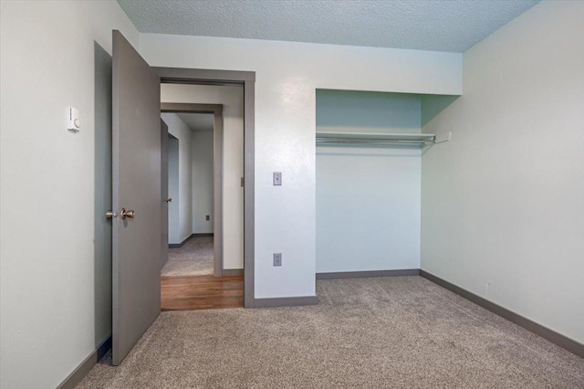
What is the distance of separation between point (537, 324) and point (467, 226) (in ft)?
2.97

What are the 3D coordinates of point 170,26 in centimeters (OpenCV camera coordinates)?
(-95, -132, 224)

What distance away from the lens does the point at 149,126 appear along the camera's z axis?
2045mm

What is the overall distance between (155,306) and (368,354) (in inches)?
62.3

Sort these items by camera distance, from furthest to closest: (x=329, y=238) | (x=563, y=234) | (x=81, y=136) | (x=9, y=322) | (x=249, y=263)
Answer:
(x=329, y=238)
(x=249, y=263)
(x=563, y=234)
(x=81, y=136)
(x=9, y=322)

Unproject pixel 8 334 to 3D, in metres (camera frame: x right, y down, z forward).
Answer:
(-1.04, 0.51, 1.05)

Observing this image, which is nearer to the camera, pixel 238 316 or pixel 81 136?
pixel 81 136

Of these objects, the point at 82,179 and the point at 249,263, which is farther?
the point at 249,263

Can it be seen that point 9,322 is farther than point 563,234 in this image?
No

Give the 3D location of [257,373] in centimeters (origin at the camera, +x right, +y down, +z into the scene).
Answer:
(-19, 97, 156)

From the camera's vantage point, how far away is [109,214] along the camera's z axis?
1565 millimetres

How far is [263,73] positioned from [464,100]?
190cm

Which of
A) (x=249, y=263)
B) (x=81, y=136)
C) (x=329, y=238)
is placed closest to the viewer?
(x=81, y=136)

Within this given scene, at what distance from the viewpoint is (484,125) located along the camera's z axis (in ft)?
8.11

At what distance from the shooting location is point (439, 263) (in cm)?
305

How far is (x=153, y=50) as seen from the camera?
2.36m

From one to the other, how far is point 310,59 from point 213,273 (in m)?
2.58

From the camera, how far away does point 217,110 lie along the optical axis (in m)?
3.32

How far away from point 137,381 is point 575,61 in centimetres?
314

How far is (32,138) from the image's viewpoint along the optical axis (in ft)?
3.86

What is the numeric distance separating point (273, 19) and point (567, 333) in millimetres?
2908

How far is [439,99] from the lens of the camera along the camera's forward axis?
3.05 m

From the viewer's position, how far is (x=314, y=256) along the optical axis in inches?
101
